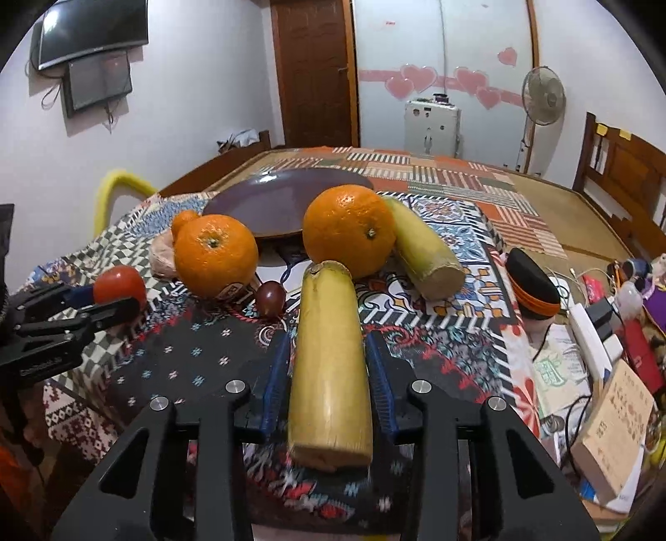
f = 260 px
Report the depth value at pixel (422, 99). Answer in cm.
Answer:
The camera is 136.7 centimetres from pixel (422, 99).
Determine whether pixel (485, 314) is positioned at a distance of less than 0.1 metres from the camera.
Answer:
nope
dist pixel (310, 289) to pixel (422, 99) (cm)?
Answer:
About 185.8 centimetres, straight-line.
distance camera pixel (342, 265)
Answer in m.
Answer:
0.152 metres from the camera.
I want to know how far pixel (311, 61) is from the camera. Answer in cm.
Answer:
195.3 centimetres from the camera.
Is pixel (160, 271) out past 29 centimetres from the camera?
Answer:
nope
